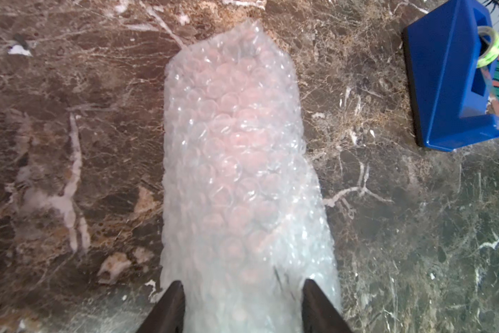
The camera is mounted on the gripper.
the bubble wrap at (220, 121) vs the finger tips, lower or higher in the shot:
higher
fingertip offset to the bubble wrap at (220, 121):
left 1 centimeter; up 5 centimeters; forward 4 centimeters
